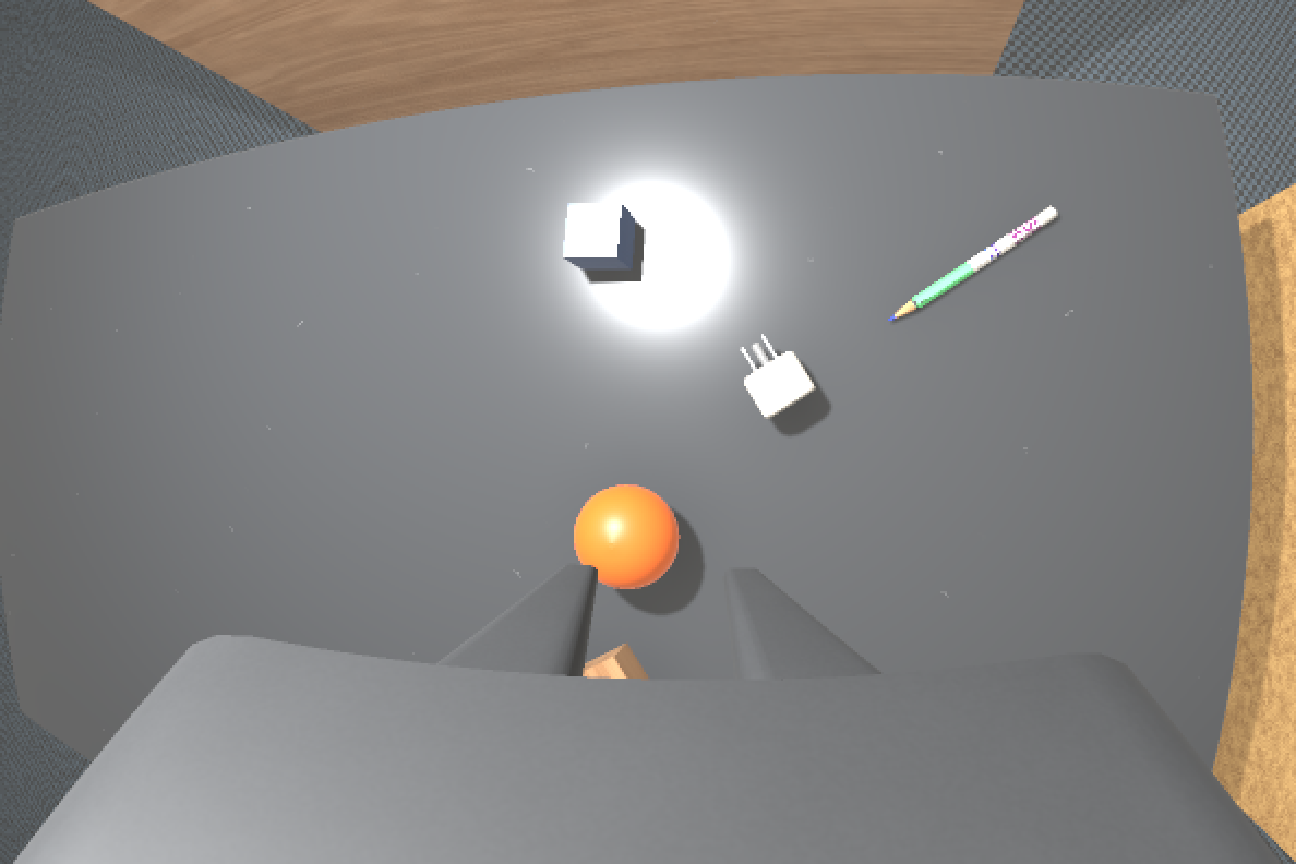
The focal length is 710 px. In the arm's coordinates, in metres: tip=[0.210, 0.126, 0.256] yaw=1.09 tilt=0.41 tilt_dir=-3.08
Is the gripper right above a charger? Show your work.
Charger: pixel (777, 380)
Going straight down, the gripper lands at: (767, 475)
Gap right in the picture ~ 0.007 m
Gap up in the picture ~ 0.052 m
Picture right, in the arm's axes = (cos(yaw), sin(yaw)) = (cos(1.09), sin(1.09)) = (0.462, 0.887)
Picture up, in the arm's axes = (-sin(yaw), cos(yaw)) = (-0.887, 0.462)
Move = gap right * picture right + gap up * picture up = 0.007 * (0.462, 0.887) + 0.052 * (-0.887, 0.462) = (-0.043, 0.030) m
New position = tip + move = (0.210, 0.126) + (-0.043, 0.030) = (0.167, 0.156) m
Length of the move = sqrt((-0.043)**2 + 0.030**2) = 0.052 m
Lined up (within 0.02 m)? 0.052 >= 0.02, so no
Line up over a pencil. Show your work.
Pencil: pixel (976, 262)
Going straight down, the gripper lands at: (767, 475)
Gap right in the picture ~ 0.117 m
Gap up in the picture ~ 0.119 m
Picture right, in the arm's axes = (cos(yaw), sin(yaw)) = (cos(1.09), sin(1.09)) = (0.462, 0.887)
Picture up, in the arm's axes = (-sin(yaw), cos(yaw)) = (-0.887, 0.462)
Move = gap right * picture right + gap up * picture up = 0.117 * (0.462, 0.887) + 0.119 * (-0.887, 0.462) = (-0.051, 0.159) m
New position = tip + move = (0.210, 0.126) + (-0.051, 0.159) = (0.159, 0.285) m
Length of the move = sqrt((-0.051)**2 + 0.159**2) = 0.167 m
Lined up to begin with (within 0.02 m)? 0.167 >= 0.02, so no
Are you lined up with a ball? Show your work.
Ball: pixel (627, 535)
Going straight down, the gripper lands at: (767, 475)
Gap right in the picture ~ -0.064 m
Gap up in the picture ~ -0.028 m
Picture right, in the arm's axes = (cos(yaw), sin(yaw)) = (cos(1.09), sin(1.09)) = (0.462, 0.887)
Picture up, in the arm's axes = (-sin(yaw), cos(yaw)) = (-0.887, 0.462)
Move = gap right * picture right + gap up * picture up = -0.064 * (0.462, 0.887) + (-0.028) * (-0.887, 0.462) = (-0.005, -0.070) m
New position = tip + move = (0.210, 0.126) + (-0.005, -0.070) = (0.205, 0.056) m
Length of the move = sqrt((-0.005)**2 + (-0.070)**2) = 0.070 m
Lined up (within 0.02 m)? 0.070 >= 0.02, so no
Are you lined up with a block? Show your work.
Block: pixel (598, 236)
Going straight down, the gripper lands at: (767, 475)
Gap right in the picture ~ -0.092 m
Gap up in the picture ~ 0.130 m
Picture right, in the arm's axes = (cos(yaw), sin(yaw)) = (cos(1.09), sin(1.09)) = (0.462, 0.887)
Picture up, in the arm's axes = (-sin(yaw), cos(yaw)) = (-0.887, 0.462)
Move = gap right * picture right + gap up * picture up = -0.092 * (0.462, 0.887) + 0.130 * (-0.887, 0.462) = (-0.158, -0.022) m
New position = tip + move = (0.210, 0.126) + (-0.158, -0.022) = (0.052, 0.104) m
Length of the move = sqrt((-0.158)**2 + (-0.022)**2) = 0.160 m
Lined up (within 0.02 m)? 0.160 >= 0.02, so no
